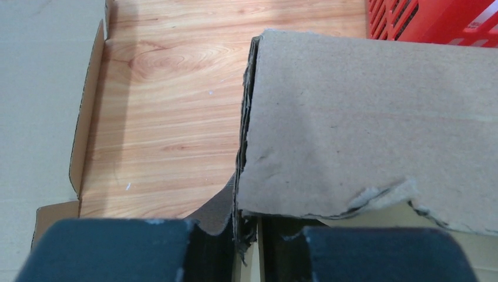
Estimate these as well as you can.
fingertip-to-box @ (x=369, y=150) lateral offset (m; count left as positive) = -0.041
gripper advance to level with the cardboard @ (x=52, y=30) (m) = 0.212
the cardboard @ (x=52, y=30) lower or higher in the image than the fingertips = higher
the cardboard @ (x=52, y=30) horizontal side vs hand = left
